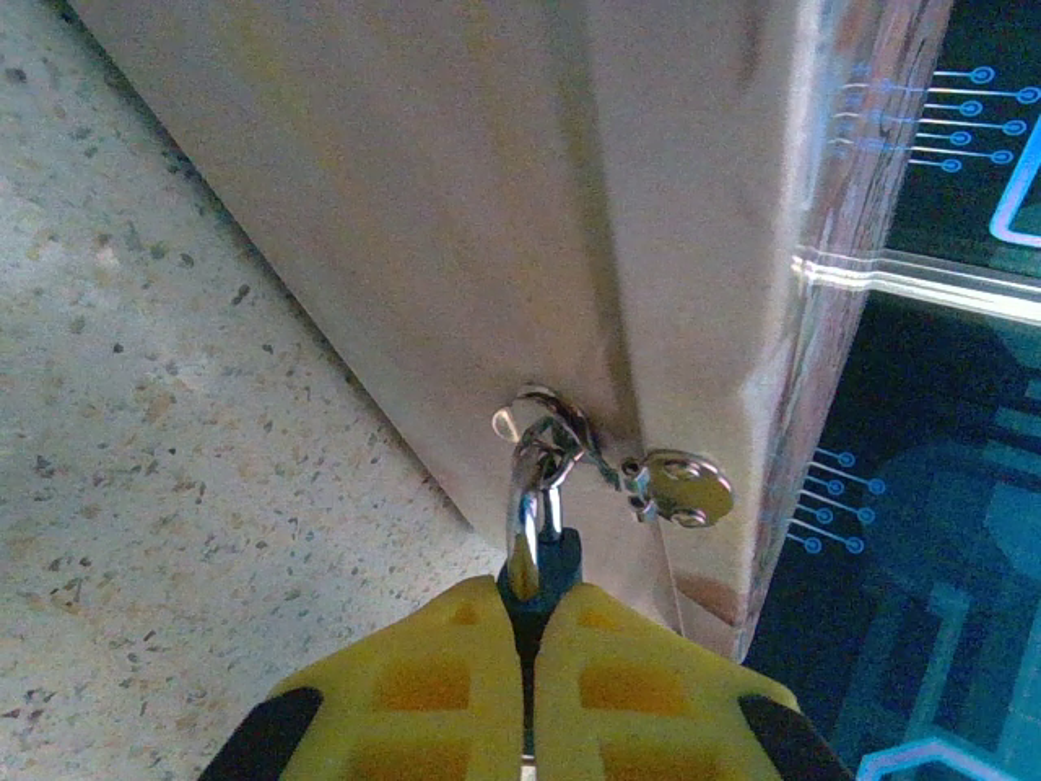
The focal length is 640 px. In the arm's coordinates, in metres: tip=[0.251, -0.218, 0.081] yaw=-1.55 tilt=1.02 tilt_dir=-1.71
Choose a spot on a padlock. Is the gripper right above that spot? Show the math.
Padlock: at (547, 567)
Where the gripper would land: (228, 454)
Gap right in the image ≈ 0.001 m
Gap up in the image ≈ 0.012 m, after correcting for the viewing angle (in raw pixels, the point is below the landing spot)
Image right, in the arm's axes = (cos(yaw), sin(yaw)) = (cos(-1.55), sin(-1.55)) = (0.021, -1.000)
Image up, in the arm's axes = (-sin(yaw), cos(yaw)) = (1.000, 0.021)
Move = gap right * image right + gap up * image up = 0.001 * (0.021, -1.000) + 0.012 * (1.000, 0.021) = (0.012, -0.001) m
New position = tip + move = (0.251, -0.218) + (0.012, -0.001) = (0.263, -0.219) m
Length of the move = sqrt(0.012^2 + (-0.001)^2) = 0.012 m
Lined up (within 0.02 m)? 0.012 < 0.02, so yes
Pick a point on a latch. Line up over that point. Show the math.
Latch: at (683, 485)
Where the gripper would land: (228, 454)
Gap right in the image ≈ 0.016 m
Gap up in the image ≈ 0.022 m, after correcting for the viewing angle (in raw pixels, the point is below the landing spot)
Image right, in the arm's axes = (cos(yaw), sin(yaw)) = (cos(-1.55), sin(-1.55)) = (0.021, -1.000)
Image up, in the arm's axes = (-sin(yaw), cos(yaw)) = (1.000, 0.021)
Move = gap right * image right + gap up * image up = 0.016 * (0.021, -1.000) + 0.022 * (1.000, 0.021) = (0.022, -0.016) m
New position = tip + move = (0.251, -0.218) + (0.022, -0.016) = (0.273, -0.234) m
Length of the move = sqrt(0.022^2 + (-0.016)^2) = 0.027 m
Lined up before moving (within 0.02 m)? 0.027 >= 0.02, so no
